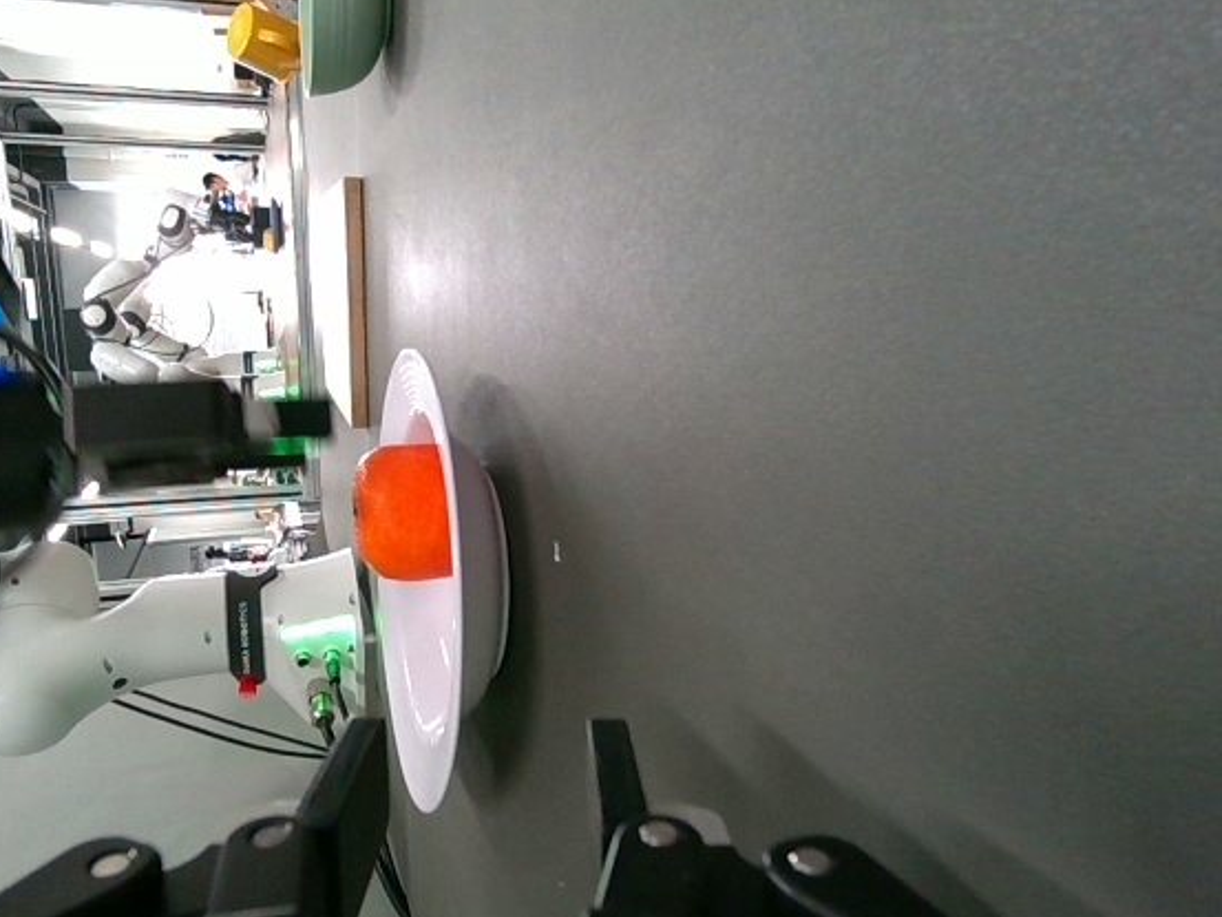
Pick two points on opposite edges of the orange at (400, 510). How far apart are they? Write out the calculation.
Actual span ≈ 6.2 cm
Opposite edges: (396, 446), (406, 580)
Span in pixels = √((406 − 396)² + (580 − 446)²) = 134 px
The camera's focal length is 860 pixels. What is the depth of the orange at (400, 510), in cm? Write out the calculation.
Distance from the camera = focal length × actual span / span in pixels = 860 × 6.2 / 134 = 39.8 cm
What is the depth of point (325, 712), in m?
0.889
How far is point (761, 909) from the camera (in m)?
0.107
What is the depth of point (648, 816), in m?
0.119
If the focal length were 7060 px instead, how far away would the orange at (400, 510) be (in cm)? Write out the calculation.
Distance from the camera = focal length × actual span / span in pixels = 7060 × 6.2 / 134 = 326.7 cm
